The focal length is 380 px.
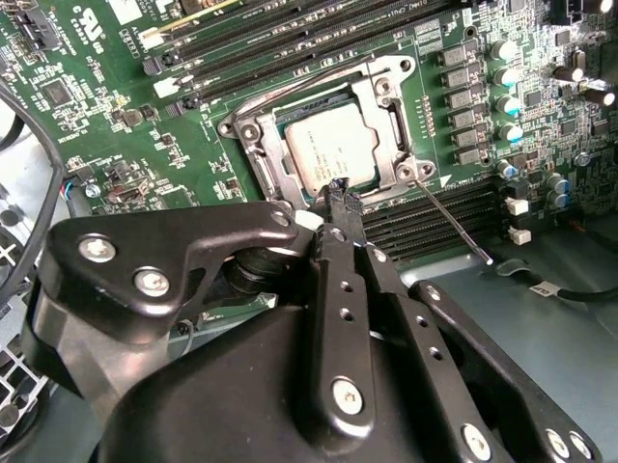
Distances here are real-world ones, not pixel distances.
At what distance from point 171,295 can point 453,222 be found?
0.563 feet

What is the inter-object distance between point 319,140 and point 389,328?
0.398ft

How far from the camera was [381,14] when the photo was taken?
0.563ft

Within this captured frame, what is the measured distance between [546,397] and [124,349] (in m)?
0.09

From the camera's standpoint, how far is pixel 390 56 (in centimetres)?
18.0

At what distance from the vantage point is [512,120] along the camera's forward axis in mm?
195

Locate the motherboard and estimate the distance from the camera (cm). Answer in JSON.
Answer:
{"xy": [117, 116], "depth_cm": 19.5}

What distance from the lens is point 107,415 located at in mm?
61

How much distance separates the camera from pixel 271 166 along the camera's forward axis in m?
0.20

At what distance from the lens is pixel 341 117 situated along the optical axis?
0.19 metres

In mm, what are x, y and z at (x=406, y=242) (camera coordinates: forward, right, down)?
(231, 59, 8)

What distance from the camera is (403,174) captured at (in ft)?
0.67

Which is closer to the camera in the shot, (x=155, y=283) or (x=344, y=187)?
(x=155, y=283)

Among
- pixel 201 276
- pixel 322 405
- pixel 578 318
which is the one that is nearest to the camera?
pixel 322 405

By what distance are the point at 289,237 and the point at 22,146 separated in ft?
0.63

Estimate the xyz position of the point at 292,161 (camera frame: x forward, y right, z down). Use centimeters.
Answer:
(20.1, -0.8, -3.6)

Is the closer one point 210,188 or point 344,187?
point 344,187

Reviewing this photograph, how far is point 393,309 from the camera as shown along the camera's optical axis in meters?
0.10
